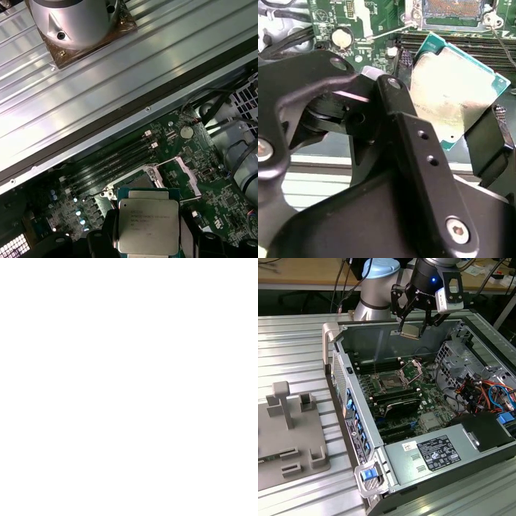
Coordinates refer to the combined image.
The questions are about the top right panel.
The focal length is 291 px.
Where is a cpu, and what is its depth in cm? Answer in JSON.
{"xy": [451, 92], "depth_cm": 14.6}
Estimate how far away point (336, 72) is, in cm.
10.2
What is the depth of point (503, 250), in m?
0.081
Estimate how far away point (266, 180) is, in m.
0.062
